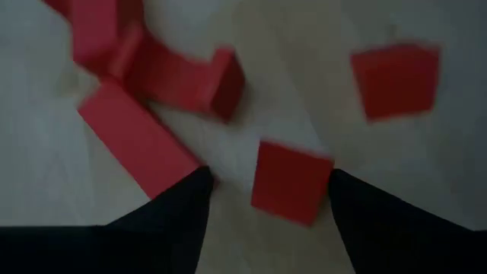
Input: If this photo were mirrored left-to-right, would the small red plastic brick at (156,159) then appear to the left of the red block at (293,171)?
Output: no
Input: To get the small red plastic brick at (156,159) sliding toward the red block at (293,171), which side of it do I hit, left or right, camera view?
Output: left
